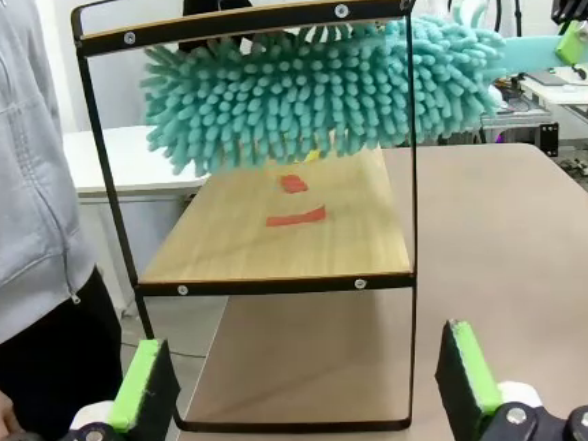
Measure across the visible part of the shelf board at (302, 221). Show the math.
True span ≈ 19.5 cm
Edge pixels: (173, 229), (395, 217)
Apparent span = √((395 - 173)² + (229 - 217)²) = 222 px
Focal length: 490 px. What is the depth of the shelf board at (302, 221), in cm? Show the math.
Distance = focal length × true span / apparent span = 490 × 19.5 / 222 = 43.0 cm
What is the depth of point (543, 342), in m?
0.451
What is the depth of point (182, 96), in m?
0.328
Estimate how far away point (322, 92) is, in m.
0.323
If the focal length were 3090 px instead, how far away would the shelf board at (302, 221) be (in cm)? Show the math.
Distance = focal length × true span / apparent span = 3090 × 19.5 / 222 = 271.4 cm
